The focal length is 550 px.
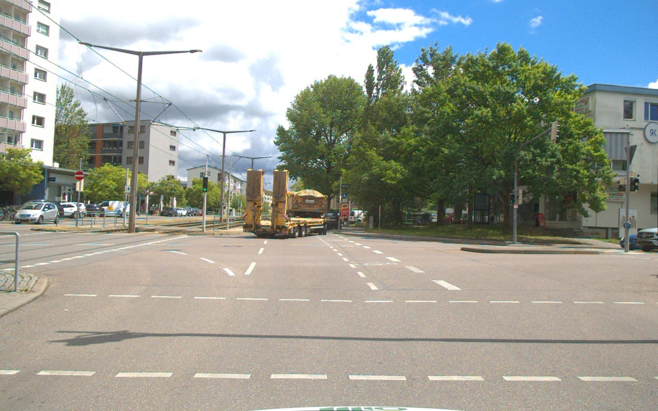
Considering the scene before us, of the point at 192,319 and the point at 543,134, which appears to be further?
the point at 543,134

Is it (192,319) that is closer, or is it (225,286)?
(192,319)

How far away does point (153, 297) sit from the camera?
8.96 m

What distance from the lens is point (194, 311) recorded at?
7900 millimetres

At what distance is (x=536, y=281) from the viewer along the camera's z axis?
468 inches

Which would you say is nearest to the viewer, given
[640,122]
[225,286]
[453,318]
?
[453,318]

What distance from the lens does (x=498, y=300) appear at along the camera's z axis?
913 centimetres

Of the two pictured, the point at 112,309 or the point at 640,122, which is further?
the point at 640,122

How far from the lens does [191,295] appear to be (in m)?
9.32

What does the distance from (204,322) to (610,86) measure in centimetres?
4062

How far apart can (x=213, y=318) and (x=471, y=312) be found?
3724mm

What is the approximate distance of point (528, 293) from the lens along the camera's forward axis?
10015 mm

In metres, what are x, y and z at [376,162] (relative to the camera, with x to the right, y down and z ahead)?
(3.22, -2.96, 42.79)

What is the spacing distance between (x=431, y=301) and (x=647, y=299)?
12.1 feet

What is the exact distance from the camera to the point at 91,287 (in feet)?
31.9

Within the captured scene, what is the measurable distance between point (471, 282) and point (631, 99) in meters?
35.9

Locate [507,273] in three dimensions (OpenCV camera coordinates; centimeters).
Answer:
(414, 163, 1325)

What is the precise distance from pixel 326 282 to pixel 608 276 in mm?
6628

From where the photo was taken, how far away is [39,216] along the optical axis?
40.4 m

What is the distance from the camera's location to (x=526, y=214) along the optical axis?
50191mm

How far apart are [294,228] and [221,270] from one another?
707 inches

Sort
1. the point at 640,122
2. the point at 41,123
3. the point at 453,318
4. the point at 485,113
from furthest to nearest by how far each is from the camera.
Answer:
the point at 41,123
the point at 640,122
the point at 485,113
the point at 453,318

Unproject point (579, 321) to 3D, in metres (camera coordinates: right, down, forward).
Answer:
(3.33, 1.54, 7.52)
